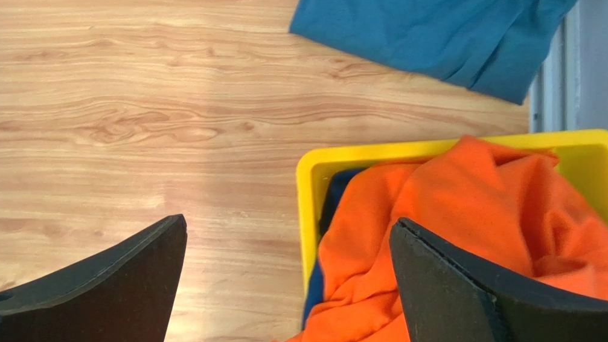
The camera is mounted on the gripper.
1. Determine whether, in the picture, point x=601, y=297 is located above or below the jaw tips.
below
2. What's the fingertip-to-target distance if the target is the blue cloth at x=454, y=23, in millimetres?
285 mm
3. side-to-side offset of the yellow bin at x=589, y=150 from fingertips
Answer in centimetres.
right 23.8 cm
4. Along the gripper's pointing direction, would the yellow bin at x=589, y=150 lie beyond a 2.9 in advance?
yes
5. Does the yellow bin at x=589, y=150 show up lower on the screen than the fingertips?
no
